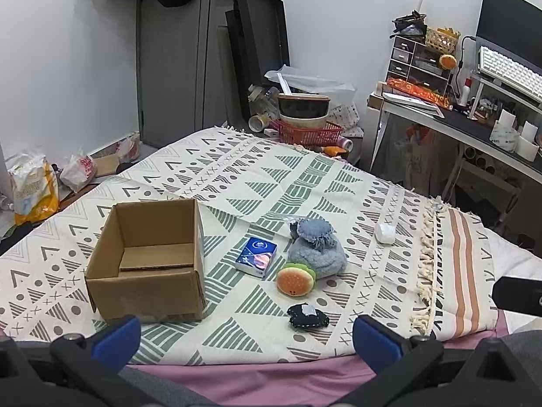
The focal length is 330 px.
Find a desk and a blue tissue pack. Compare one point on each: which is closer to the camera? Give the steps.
Desk: at (485, 134), depth ≈ 73.3 cm
Blue tissue pack: at (256, 257), depth ≈ 56.4 cm
Depths: 56.4 < 73.3
Answer: blue tissue pack
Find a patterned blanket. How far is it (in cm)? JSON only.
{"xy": [296, 184], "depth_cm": 81.1}
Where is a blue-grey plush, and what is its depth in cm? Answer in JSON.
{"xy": [315, 248], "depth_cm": 53.1}
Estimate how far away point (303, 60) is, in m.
1.240
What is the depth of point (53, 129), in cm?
139.7
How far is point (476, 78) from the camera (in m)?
0.761
